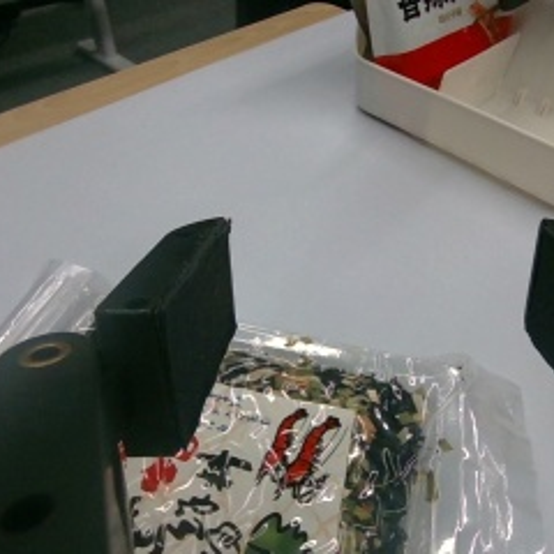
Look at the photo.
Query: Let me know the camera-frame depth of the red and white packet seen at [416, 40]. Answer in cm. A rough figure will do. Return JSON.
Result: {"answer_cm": 39}
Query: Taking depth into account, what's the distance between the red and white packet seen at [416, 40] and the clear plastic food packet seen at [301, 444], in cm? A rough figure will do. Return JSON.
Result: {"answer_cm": 32}
